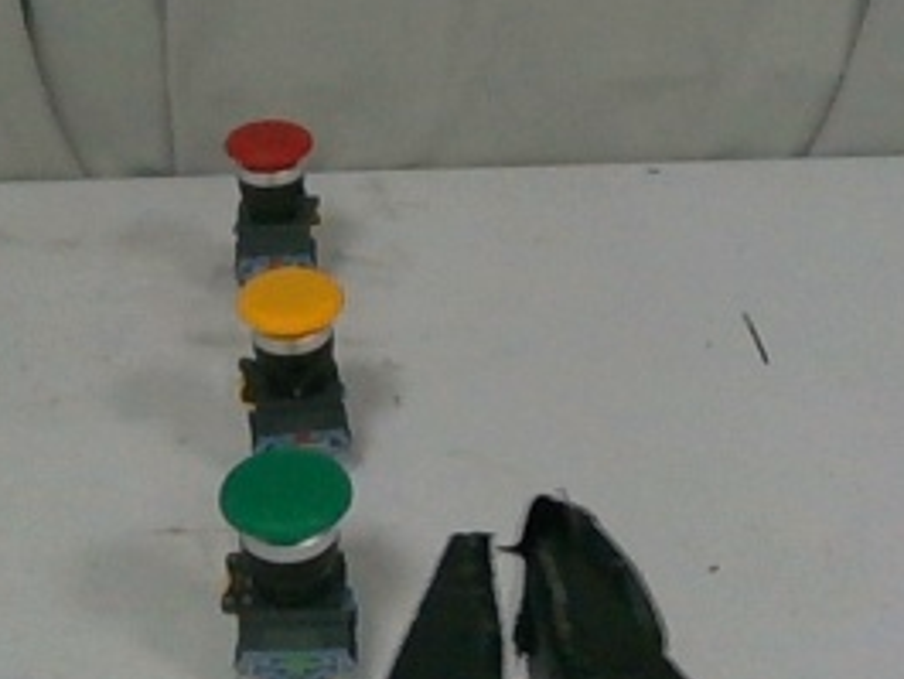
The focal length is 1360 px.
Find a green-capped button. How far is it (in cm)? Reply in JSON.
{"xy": [281, 496], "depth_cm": 38.5}
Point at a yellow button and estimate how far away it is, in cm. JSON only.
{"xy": [288, 305], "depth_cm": 47.2}
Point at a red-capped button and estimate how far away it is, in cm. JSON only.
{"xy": [264, 145], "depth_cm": 57.9}
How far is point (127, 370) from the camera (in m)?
0.571
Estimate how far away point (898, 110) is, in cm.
69.4
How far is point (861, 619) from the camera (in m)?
0.444
